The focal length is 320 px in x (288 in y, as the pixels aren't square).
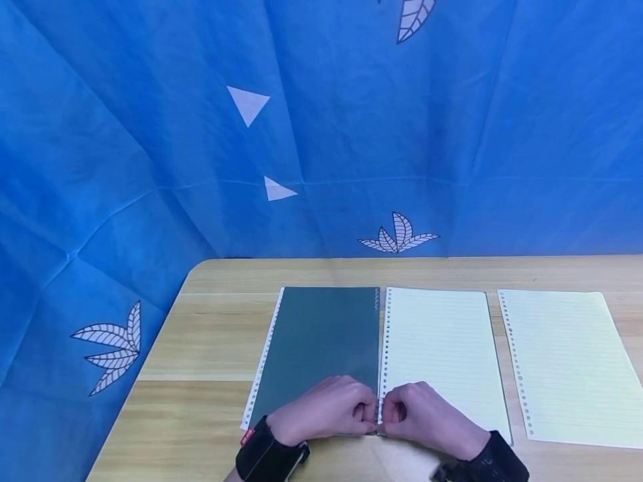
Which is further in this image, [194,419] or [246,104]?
[194,419]

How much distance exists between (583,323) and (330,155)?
51.1 cm

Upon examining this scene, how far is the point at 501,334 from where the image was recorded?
19.16 inches

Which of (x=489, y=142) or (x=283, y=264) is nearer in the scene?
(x=489, y=142)

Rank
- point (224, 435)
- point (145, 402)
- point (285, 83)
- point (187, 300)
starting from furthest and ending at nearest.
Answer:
point (187, 300) > point (145, 402) > point (224, 435) > point (285, 83)

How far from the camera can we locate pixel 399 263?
0.62 meters

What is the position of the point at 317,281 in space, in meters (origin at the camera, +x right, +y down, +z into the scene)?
(-0.006, 0.088, 0.620)

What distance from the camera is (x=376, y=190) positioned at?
0.49 meters

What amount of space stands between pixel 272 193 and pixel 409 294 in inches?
12.13

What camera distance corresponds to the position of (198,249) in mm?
677

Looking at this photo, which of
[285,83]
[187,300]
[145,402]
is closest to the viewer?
[285,83]

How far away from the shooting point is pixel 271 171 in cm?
48.3

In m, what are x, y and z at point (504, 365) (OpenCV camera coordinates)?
(0.284, 0.217, 0.455)

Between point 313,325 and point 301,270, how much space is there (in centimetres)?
13.7

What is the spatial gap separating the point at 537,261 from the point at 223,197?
59.6 cm

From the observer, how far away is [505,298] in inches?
20.72

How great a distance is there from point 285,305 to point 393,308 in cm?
19.7

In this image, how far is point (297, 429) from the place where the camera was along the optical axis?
370mm

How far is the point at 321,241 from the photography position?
61.0 centimetres

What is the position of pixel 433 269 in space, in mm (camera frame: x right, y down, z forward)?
(220, 63, 595)

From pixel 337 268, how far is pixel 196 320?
10.90 inches

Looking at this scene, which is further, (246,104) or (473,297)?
(473,297)

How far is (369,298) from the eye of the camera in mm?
575
